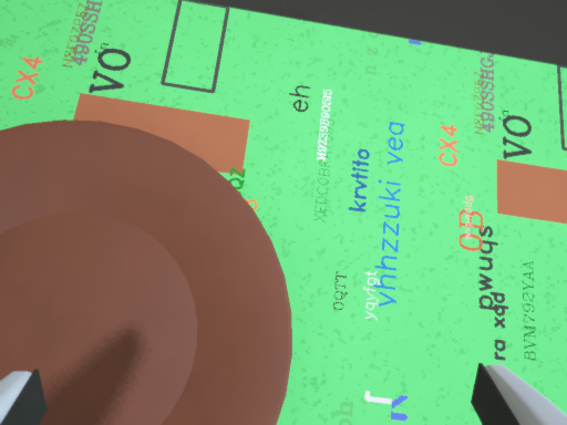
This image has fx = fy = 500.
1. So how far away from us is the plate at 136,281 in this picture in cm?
27.4 centimeters
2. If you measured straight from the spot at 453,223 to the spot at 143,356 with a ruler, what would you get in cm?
19.9 centimeters
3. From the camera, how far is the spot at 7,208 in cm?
27.3 centimeters
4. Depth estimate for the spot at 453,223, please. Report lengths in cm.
31.0 centimeters
